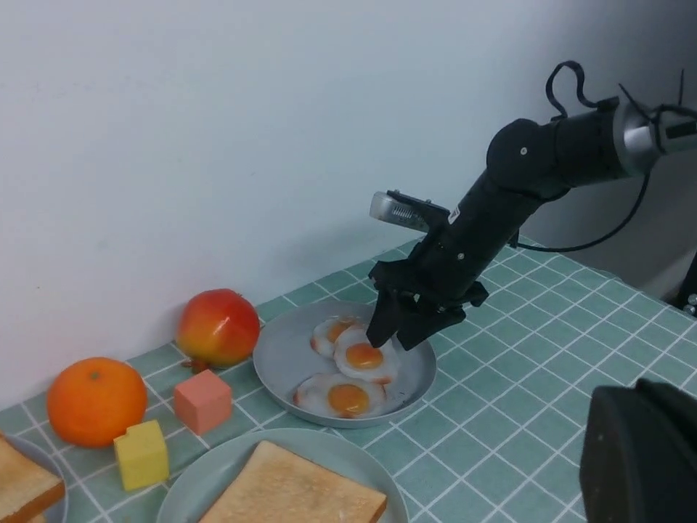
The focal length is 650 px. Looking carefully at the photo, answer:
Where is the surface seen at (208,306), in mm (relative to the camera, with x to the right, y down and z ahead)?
(-132, 43, 629)

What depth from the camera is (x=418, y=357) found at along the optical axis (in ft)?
2.271

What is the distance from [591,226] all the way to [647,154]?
36.07 inches

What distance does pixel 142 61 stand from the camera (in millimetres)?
541

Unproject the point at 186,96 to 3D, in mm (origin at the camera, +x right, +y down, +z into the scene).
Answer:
(-140, -144, 582)

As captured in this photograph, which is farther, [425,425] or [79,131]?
[425,425]

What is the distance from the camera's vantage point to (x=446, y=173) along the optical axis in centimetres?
91.2

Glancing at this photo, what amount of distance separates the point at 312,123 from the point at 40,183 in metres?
0.277

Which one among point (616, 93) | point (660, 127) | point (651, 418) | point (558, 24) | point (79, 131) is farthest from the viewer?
point (616, 93)

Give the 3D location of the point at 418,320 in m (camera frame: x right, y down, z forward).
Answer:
(0.067, 0.057, 0.623)

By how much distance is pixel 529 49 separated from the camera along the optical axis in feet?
3.011

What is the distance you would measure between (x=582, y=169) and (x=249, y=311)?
0.341 metres

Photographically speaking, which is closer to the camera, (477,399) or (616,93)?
(477,399)

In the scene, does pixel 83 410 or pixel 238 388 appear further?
pixel 238 388

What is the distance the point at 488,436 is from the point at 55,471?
1.215 ft

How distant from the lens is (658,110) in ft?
1.549

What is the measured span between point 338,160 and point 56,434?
0.394 meters

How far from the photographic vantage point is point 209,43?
0.574 m

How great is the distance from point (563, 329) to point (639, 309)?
129 millimetres

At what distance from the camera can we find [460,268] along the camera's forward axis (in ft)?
1.919

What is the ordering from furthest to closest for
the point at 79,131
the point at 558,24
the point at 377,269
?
the point at 558,24
the point at 377,269
the point at 79,131

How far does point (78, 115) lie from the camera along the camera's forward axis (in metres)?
0.525

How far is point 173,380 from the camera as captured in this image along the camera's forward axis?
25.30 inches
